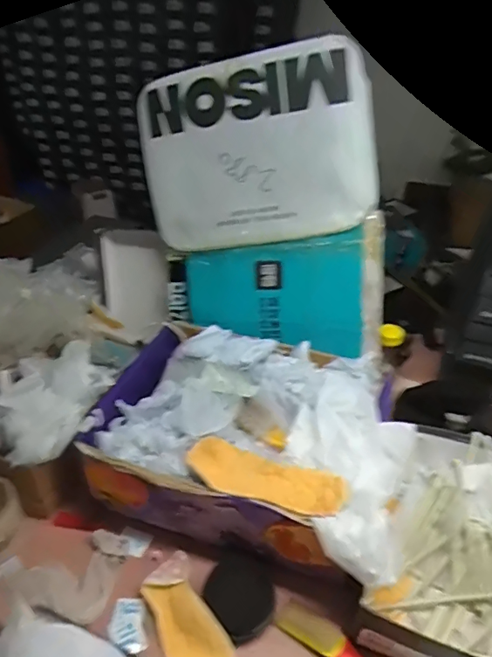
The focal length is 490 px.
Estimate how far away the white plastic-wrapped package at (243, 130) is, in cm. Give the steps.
Edges: (143, 162), (375, 130)
Real size ≈ 37.9 cm
Apparent size = √((375 - 143)² + (162 - 130)²) = 234 px
Distance = focal length × real size / apparent size = 490 × 37.9 / 234 = 79.4 cm
